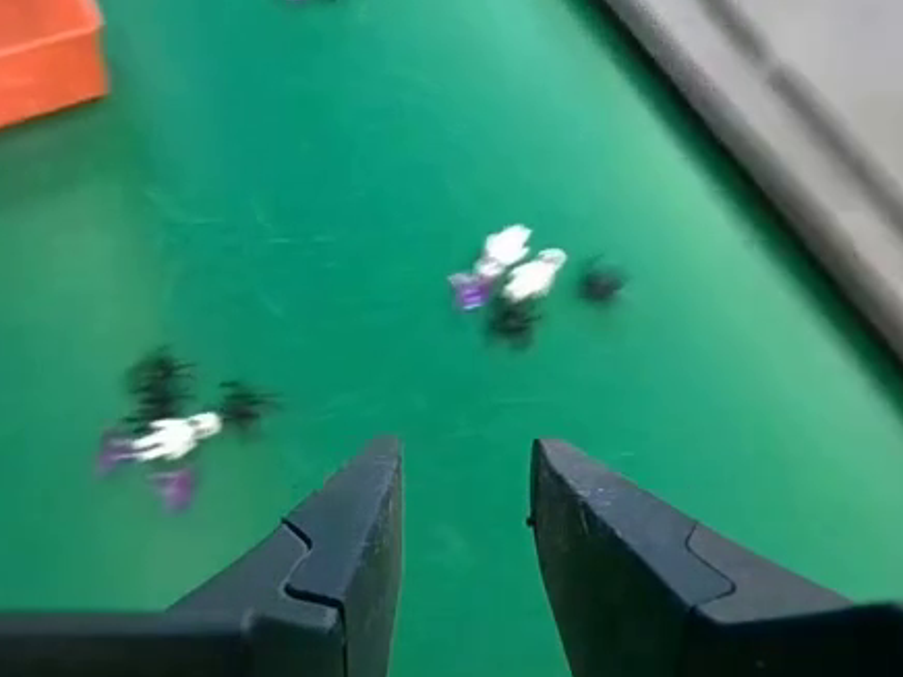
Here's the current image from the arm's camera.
1. distance camera the black plastic spider located at (162, 373)
I need it in metres. Number only.
0.335
2. Is the gripper to the left of the black plastic spider located at (162, 373) in the image? Return a boolean.
false
